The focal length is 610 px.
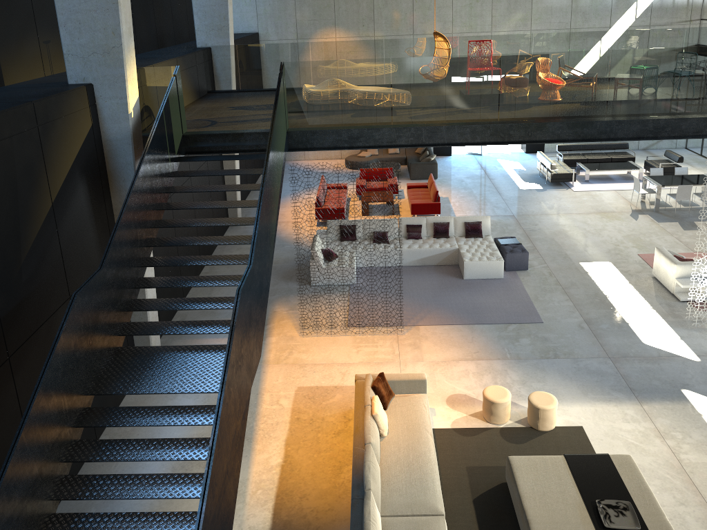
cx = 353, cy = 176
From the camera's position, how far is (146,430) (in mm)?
8764

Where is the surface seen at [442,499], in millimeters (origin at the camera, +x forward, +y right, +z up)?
(6930, 1015, -3702)

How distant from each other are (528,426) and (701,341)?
4.04m

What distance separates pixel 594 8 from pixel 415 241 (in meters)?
12.7

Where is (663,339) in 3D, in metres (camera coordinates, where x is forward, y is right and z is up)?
(10.53, 5.38, -2.83)

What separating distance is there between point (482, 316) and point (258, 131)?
17.9 ft

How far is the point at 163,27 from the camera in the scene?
1576 cm

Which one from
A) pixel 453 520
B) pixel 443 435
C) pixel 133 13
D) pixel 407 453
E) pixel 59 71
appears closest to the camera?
pixel 453 520

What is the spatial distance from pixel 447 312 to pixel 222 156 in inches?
207

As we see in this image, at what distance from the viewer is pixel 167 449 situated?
6097 mm

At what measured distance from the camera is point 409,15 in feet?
71.2

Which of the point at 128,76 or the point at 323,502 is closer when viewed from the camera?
the point at 323,502

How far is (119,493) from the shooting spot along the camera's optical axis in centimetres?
578

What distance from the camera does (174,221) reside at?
8788 millimetres

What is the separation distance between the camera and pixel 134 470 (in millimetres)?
8013

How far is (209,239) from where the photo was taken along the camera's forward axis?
8492 mm

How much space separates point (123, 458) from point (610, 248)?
11845mm

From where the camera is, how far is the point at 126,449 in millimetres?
6120

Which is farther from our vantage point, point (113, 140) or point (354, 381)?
point (354, 381)

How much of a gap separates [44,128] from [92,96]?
1.40m

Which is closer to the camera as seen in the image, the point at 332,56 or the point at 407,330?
the point at 407,330

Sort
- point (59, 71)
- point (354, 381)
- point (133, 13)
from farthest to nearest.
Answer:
point (133, 13)
point (59, 71)
point (354, 381)

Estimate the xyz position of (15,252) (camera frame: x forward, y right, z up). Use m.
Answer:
(6.76, -3.77, -0.85)
